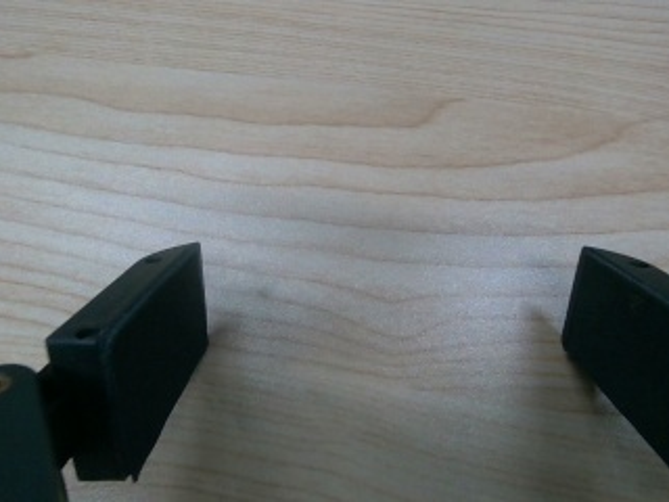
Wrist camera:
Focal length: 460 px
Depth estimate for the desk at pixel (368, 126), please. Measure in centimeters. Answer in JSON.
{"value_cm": 17.1}
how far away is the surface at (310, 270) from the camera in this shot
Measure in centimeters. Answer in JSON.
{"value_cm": 14.8}
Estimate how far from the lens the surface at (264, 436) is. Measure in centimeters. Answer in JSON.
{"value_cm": 12.8}
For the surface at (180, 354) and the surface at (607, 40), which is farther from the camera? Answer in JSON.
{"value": "surface at (607, 40)"}
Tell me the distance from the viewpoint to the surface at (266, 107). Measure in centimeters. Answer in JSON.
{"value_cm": 17.5}
